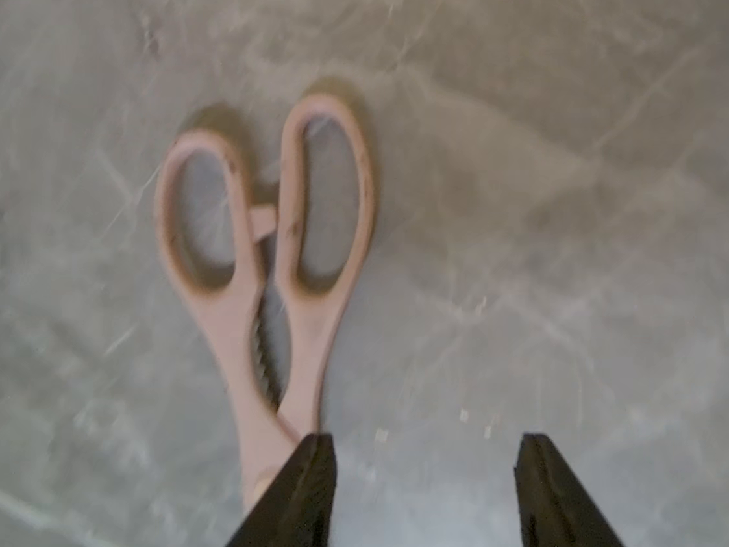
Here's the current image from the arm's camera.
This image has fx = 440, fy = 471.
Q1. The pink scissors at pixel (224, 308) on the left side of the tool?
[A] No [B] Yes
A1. B

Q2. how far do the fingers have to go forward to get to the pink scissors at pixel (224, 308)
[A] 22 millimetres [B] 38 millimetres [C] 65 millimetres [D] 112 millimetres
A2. C

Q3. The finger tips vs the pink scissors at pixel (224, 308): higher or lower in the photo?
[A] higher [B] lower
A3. B

